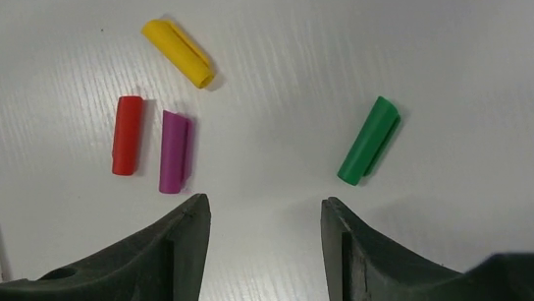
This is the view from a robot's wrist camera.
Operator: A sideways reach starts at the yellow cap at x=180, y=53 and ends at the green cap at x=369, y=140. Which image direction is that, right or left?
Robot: Right
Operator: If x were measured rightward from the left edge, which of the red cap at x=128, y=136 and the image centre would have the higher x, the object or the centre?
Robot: The centre
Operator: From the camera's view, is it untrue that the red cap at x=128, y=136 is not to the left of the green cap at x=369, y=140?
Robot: Yes
